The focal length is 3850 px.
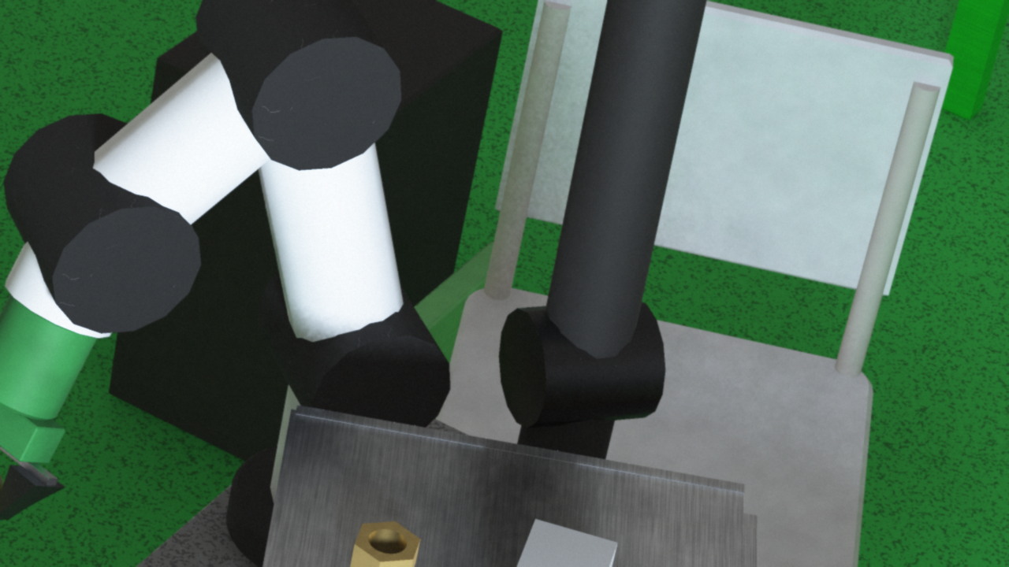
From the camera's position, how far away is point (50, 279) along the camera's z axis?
267.6 centimetres

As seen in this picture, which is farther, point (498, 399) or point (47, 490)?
point (498, 399)

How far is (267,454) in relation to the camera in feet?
9.671

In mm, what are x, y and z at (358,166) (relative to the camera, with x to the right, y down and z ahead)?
(-102, -82, 2691)

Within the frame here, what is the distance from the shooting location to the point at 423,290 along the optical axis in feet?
15.164

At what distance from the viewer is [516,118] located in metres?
3.958

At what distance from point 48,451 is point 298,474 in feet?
0.972

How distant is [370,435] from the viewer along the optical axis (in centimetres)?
257.1

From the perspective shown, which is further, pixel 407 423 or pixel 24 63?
pixel 24 63

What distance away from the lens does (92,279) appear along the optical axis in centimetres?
268.0

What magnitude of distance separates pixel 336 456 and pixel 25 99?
8.560 feet

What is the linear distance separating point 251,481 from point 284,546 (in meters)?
0.461

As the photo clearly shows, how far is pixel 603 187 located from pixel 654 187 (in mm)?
37

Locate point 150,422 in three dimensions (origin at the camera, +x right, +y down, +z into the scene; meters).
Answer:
(-0.418, 0.164, 4.552)

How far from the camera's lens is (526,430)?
2.853 metres

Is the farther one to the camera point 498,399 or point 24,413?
point 498,399

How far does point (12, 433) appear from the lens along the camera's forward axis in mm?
2736
